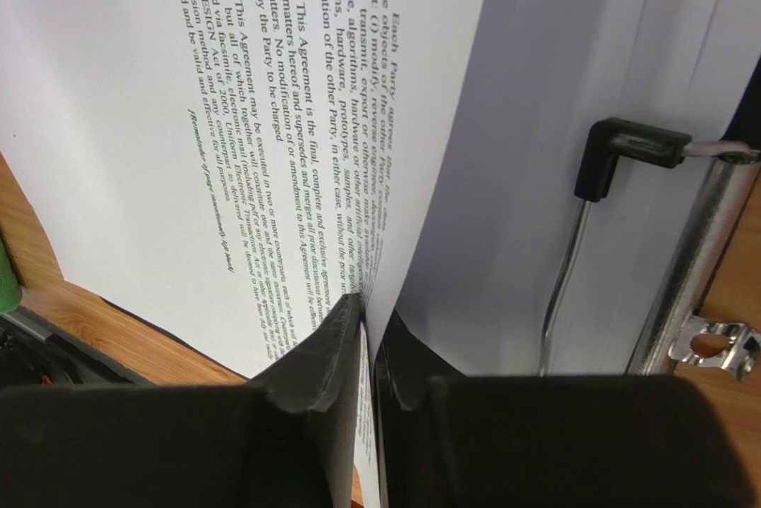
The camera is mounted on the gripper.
**The metal clip bar near (701, 233), left or right of the fingertips, and how much?
A) 6.8cm right B) 6.8cm left**
A

